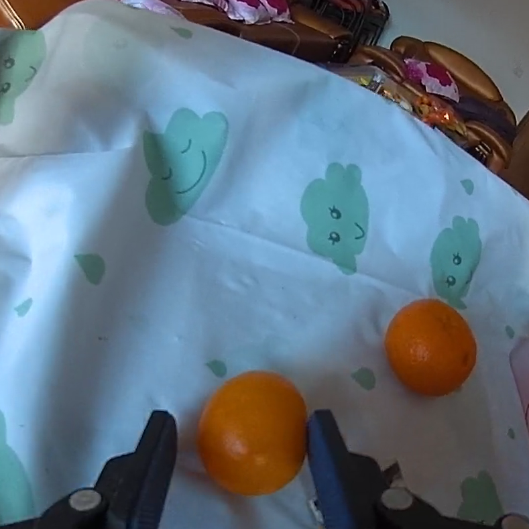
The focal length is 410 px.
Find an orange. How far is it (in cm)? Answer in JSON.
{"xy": [252, 424], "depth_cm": 11.6}
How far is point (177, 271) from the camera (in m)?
0.173
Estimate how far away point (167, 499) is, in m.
0.119
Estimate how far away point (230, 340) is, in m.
0.165
